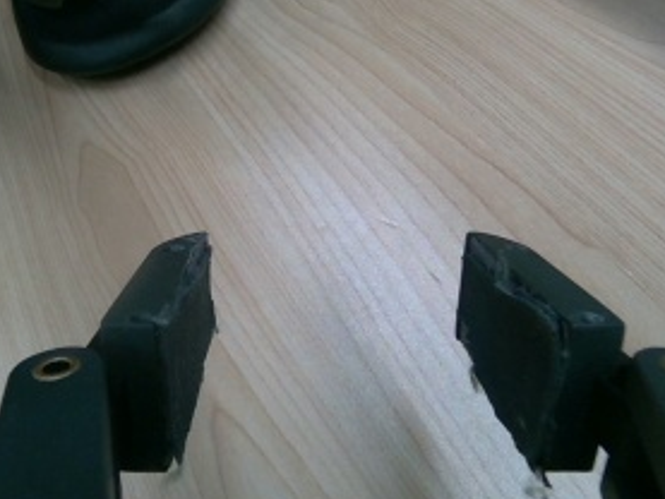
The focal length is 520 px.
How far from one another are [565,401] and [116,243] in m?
0.159

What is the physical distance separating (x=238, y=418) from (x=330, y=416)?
0.089 ft

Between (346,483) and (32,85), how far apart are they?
8.60 inches

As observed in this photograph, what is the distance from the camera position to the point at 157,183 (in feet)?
0.649

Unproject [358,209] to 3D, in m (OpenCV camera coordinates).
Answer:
(0.009, -0.014, 0.186)

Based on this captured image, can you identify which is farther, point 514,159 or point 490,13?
point 490,13

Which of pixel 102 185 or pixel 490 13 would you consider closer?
pixel 102 185

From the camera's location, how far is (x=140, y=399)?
7.0 cm

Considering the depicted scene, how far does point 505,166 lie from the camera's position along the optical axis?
19.1 cm

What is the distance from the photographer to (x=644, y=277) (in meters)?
0.168

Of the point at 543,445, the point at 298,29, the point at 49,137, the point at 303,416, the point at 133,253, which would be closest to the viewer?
the point at 543,445

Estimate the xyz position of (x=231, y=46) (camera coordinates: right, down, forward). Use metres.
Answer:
(-0.046, -0.092, 0.232)

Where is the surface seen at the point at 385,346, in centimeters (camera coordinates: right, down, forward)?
(1.6, 3.0, 16.2)

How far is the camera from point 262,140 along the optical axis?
204 mm

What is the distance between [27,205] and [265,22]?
0.132 metres

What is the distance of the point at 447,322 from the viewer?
0.164 metres

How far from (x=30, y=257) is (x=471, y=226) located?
0.160 meters

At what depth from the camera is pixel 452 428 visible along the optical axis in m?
0.149

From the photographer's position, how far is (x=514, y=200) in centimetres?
18.4

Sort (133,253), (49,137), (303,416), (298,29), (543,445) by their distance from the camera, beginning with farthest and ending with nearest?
(298,29)
(49,137)
(133,253)
(303,416)
(543,445)

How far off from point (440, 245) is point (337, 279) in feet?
0.119

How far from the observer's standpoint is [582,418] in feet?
0.255
